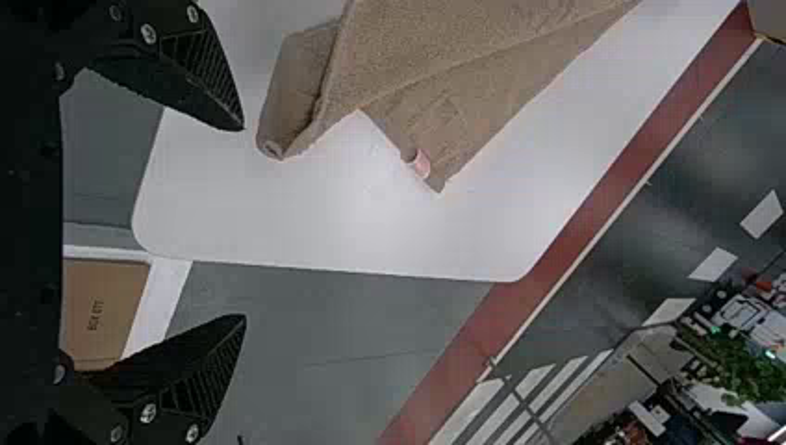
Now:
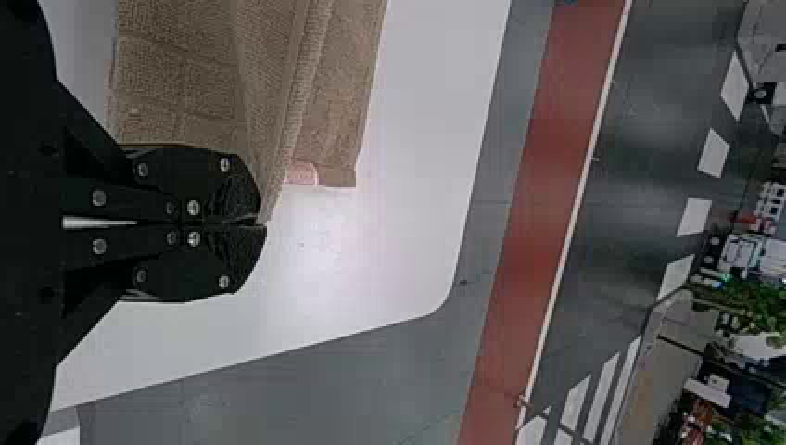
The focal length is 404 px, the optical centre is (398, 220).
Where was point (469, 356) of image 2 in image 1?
[466, 311]
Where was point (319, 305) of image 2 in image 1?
[463, 259]
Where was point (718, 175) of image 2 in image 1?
[756, 236]
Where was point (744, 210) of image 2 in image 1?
[764, 276]
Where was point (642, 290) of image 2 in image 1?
[632, 312]
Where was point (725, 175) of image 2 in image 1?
[764, 238]
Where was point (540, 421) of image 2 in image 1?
[498, 383]
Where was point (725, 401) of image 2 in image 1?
[659, 431]
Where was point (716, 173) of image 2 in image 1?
[755, 233]
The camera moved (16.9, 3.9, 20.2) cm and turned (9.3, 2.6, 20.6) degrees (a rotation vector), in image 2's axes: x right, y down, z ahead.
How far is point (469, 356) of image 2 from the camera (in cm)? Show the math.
In image 1: (466, 311)
Lens distortion: small
Without the rotation = (466, 311) rotated by (-9.3, -2.6, -20.6) degrees = (491, 352)
Parallax in x = 491 - 469 = 22 px
Pixels from centre = 491 - 398 = 93 px
Depth = (focal length * move right - pixels from centre * move ahead) / parallax = (404 * 16.9 - 93 * 20.2) / 22 = (6827.6 - 1878.6) / 22 = 4949 / 22 = 225.0 cm
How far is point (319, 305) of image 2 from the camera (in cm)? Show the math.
In image 1: (463, 259)
Lens distortion: small
Without the rotation = (463, 259) rotated by (-9.3, -2.6, -20.6) degrees = (468, 302)
Parallax in x = 468 - 319 = 149 px
Pixels from centre = 468 - 398 = 70 px
Depth = (focal length * move right - pixels from centre * move ahead) / parallax = (404 * 16.9 - 70 * 20.2) / 149 = (6827.6 - 1414) / 149 = 5413.6 / 149 = 36.3 cm
